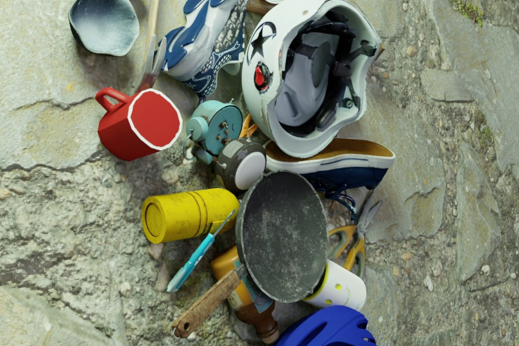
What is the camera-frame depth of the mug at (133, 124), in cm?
84.8
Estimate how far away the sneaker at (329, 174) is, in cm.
107.7
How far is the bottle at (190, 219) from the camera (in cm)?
90.0
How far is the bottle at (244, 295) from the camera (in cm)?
92.6
